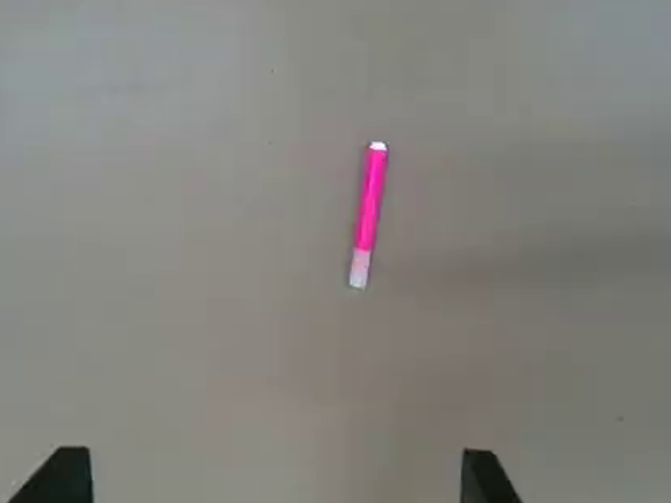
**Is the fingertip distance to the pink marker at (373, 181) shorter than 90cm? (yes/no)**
yes

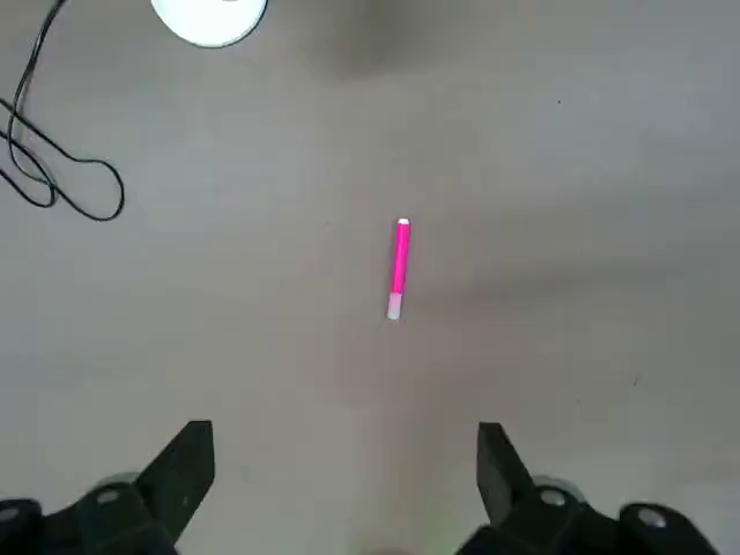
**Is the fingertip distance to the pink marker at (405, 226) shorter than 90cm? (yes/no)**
yes

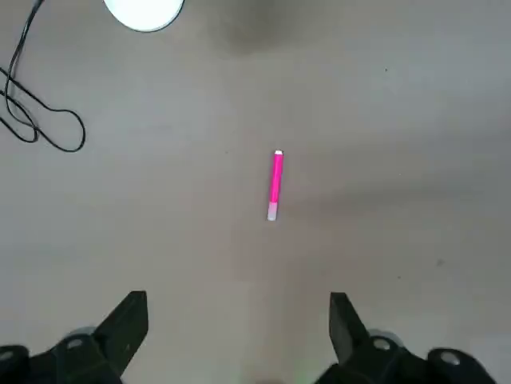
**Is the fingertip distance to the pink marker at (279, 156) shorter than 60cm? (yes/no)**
yes

